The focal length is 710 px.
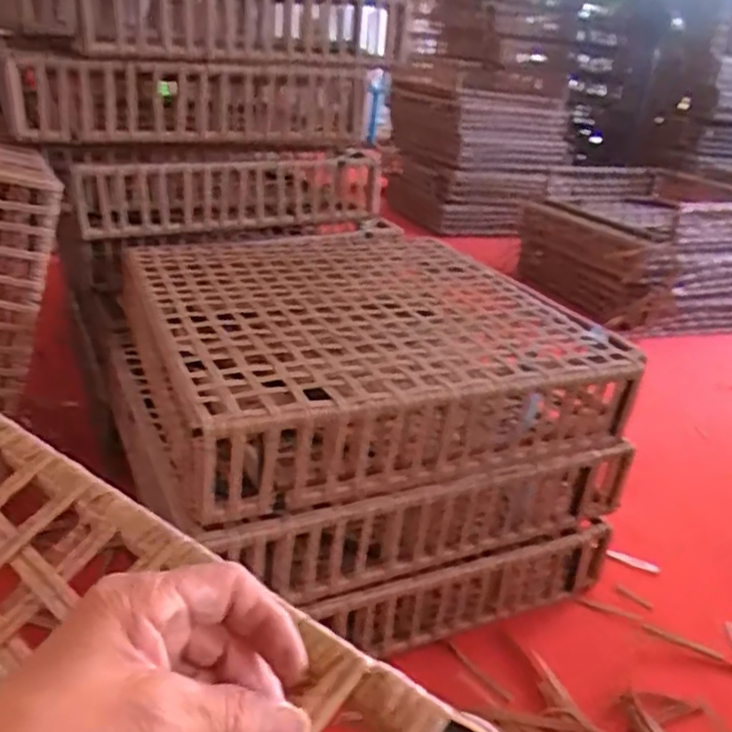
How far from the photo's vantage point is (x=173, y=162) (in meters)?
1.22

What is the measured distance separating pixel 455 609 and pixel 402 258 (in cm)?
61.4

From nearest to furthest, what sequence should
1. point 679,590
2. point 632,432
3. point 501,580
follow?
point 501,580
point 679,590
point 632,432

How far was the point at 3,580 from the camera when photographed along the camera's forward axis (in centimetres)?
34.4

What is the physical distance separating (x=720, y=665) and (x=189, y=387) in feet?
3.11

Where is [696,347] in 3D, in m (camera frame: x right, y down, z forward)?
(1.068, -0.059, 2.300)

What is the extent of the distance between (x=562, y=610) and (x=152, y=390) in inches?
29.15

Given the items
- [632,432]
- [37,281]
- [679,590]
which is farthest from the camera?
[632,432]

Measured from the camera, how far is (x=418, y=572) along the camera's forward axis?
1.01 metres

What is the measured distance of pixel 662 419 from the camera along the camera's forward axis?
178.1 cm

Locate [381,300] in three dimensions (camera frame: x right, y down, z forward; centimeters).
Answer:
(2.5, -10.3, 112.6)

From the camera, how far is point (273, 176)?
4.893ft

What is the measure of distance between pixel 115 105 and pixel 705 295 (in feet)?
6.43

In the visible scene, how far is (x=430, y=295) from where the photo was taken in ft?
3.77

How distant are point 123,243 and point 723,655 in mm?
1222

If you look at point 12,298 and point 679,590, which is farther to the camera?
point 679,590

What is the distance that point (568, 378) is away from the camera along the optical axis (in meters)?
0.96

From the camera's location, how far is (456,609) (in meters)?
1.12

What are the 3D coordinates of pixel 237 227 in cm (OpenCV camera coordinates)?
(-24.6, -26.5, 136.8)

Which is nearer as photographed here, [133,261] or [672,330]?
[133,261]

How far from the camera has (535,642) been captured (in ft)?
3.64

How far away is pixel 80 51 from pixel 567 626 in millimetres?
1111

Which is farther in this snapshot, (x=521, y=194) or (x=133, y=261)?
(x=521, y=194)
